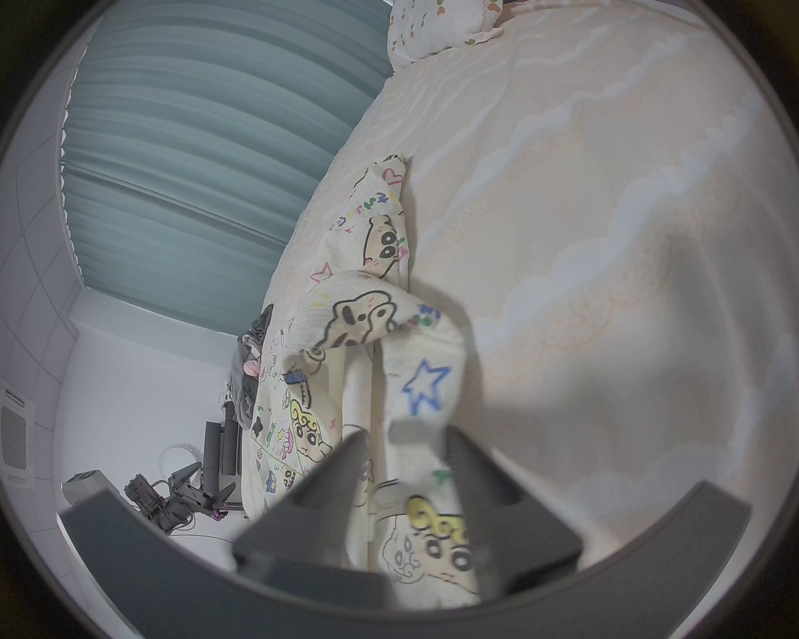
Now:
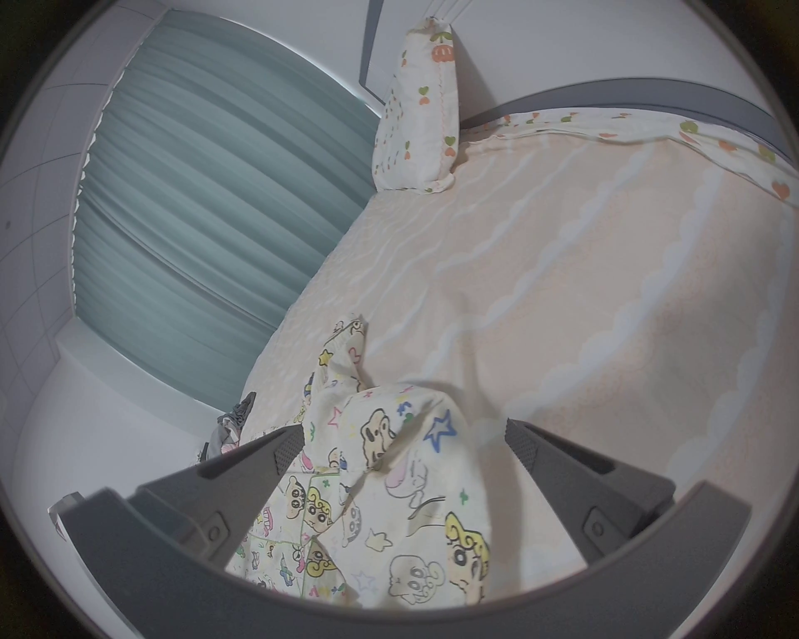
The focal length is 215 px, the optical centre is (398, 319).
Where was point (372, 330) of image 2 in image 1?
[419, 156]
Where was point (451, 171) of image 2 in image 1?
[495, 26]
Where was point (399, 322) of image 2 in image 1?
[467, 126]
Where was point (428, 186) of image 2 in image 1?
[469, 38]
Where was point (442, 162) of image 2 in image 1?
[485, 15]
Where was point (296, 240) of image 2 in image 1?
[301, 142]
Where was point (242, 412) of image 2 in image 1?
[261, 327]
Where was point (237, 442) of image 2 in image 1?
[259, 357]
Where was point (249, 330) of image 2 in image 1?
[262, 252]
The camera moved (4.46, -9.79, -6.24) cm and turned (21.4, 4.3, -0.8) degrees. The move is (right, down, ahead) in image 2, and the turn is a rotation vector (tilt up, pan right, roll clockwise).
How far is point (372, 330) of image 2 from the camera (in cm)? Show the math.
Match in image 1: (419, 156)
Lens distortion: too large to triangulate
Estimated depth ≈ 28.6 cm
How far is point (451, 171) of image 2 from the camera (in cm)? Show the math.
Match in image 1: (495, 26)
Lens distortion: too large to triangulate
Estimated depth ≈ 39.7 cm
